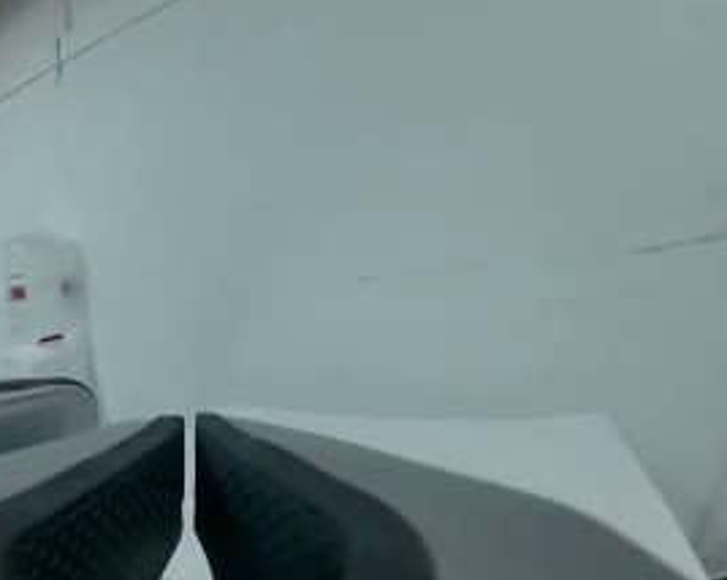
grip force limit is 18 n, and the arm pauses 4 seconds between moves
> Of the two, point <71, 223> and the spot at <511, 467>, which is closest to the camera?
The spot at <511, 467>.
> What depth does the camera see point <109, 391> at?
Roughly 1.42 metres.
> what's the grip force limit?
18 n
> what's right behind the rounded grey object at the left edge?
a whitish, see-through-looking item with red marks
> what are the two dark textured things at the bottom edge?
gripper fingers
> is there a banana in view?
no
